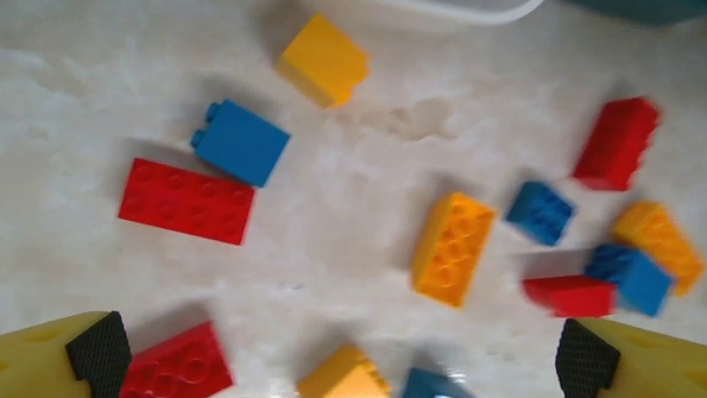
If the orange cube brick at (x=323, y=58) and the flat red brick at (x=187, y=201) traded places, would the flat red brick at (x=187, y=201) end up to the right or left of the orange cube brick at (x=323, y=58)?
Right
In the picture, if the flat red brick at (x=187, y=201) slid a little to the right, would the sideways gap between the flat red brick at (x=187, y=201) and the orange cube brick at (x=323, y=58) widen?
No
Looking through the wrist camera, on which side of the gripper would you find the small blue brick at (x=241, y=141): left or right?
Left
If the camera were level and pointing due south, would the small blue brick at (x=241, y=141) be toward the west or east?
East
